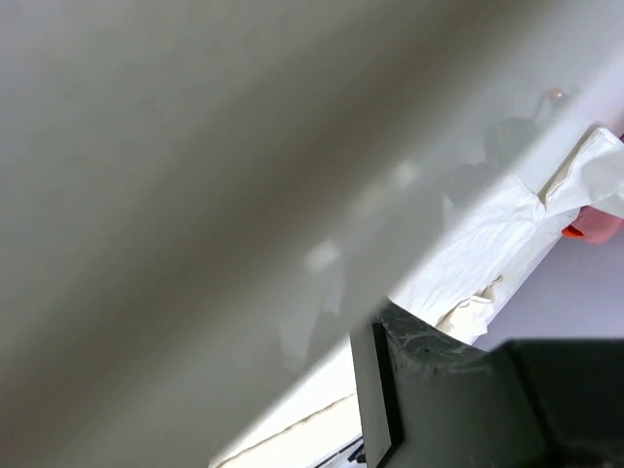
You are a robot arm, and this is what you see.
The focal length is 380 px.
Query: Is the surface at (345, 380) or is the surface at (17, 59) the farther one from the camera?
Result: the surface at (345, 380)
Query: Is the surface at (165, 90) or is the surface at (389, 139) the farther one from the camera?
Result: the surface at (389, 139)
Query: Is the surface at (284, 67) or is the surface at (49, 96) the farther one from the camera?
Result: the surface at (284, 67)
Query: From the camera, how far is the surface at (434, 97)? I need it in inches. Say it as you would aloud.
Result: seven inches
